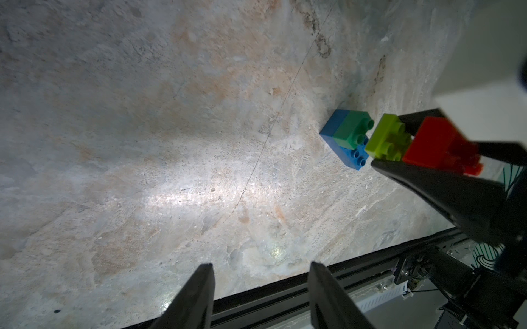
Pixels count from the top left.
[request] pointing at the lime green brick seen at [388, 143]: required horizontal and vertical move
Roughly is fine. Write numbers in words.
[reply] eleven centimetres to the right; four centimetres up
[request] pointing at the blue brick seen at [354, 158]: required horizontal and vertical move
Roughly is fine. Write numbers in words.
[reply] ten centimetres to the right; one centimetre up
